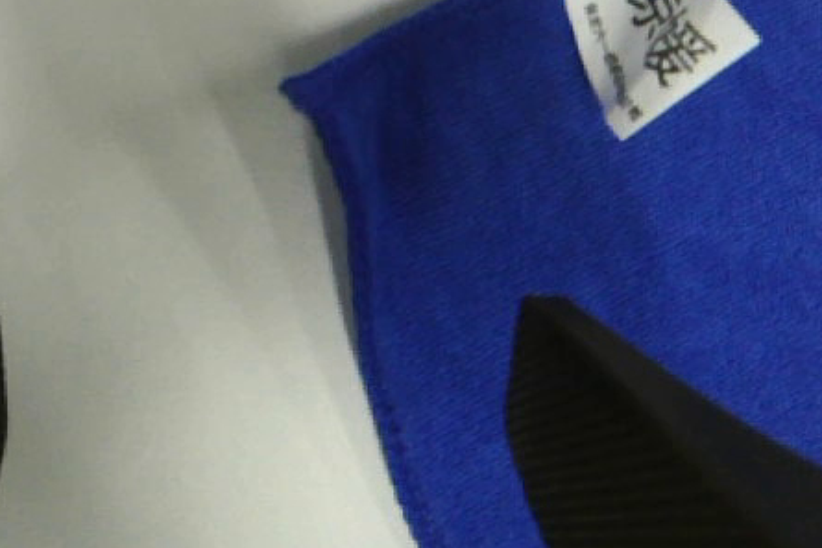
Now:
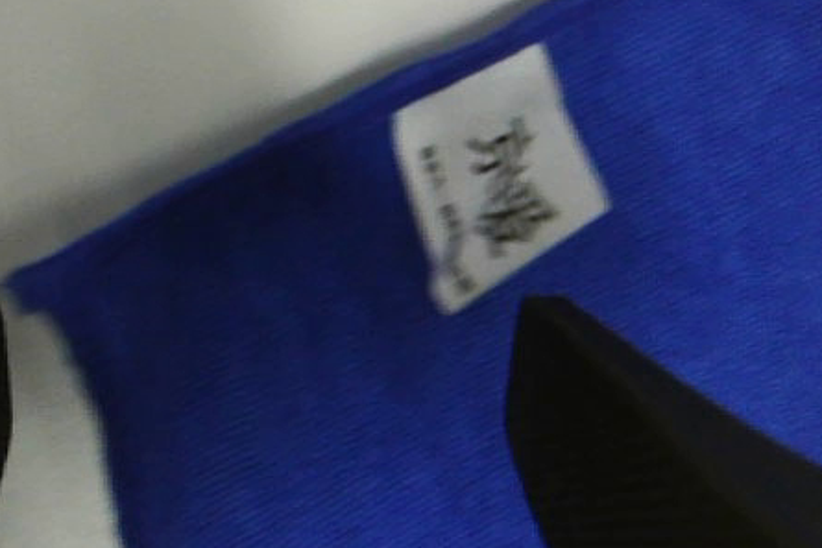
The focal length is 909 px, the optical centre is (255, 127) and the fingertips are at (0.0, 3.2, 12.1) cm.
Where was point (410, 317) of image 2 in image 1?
[579, 152]
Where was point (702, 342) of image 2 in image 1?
out of view
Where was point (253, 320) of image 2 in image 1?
[452, 152]
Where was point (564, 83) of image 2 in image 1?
out of view
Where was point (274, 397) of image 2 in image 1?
[467, 217]
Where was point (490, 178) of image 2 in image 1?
[648, 28]
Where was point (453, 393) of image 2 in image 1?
[615, 220]
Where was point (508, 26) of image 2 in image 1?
out of view
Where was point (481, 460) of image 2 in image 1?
[639, 278]
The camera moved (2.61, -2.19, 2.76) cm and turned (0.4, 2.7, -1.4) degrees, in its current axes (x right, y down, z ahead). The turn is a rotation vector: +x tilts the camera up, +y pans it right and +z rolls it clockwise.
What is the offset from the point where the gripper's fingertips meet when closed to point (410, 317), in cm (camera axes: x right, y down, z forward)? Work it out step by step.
Match in image 1: (579, 152)
Lens distortion: small
With the camera's turn undone = (579, 152) rotated by (-0.4, -2.7, 1.4) degrees = (531, 165)
Disparity in y = 165 - 317 = -152 px
Pixels from centre = 165 - 127 = 38 px
Depth = (focal length · move down - pixels from centre · move ahead) / disparity = (909 · (-2.19) - 38 · 2.76) / (-152) = (-1990.71 - 104.88) / (-152) = -2095.59 / (-152) = 13.8 cm
Right of the camera = (x - centre x) · depth / focal length = (410 - 255) · 13.8 / 909 = 2.4 cm
Down from the camera = (y - centre y) · depth / focal length = (317 - 127) · 13.8 / 909 = 2.9 cm
Offset = (right, down, depth) - fingertips = (2.4, 2.9, 13.8) - (0.0, 3.2, 12.1) = (2.4, -0.3, 1.7) cm
Would closing now pinch that exact spot? no
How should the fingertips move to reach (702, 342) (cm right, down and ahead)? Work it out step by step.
Match in image 1: out of view, so can't triangulate
Depth by eye ≈ 15.2 cm
Right of the camera = (x - centre x) · depth / focal length = (702 - 255) · 15.2 / 909 = 7.5 cm
Down from the camera = (y - centre y) · depth / focal length = (342 - 127) · 15.2 / 909 = 3.6 cm
Offset = (right, down, depth) - fingertips = (7.5, 3.6, 15.2) - (0.0, 3.2, 12.1) = (7.5, 0.4, 3.1) cm
Would closing now pinch that exact spot? no
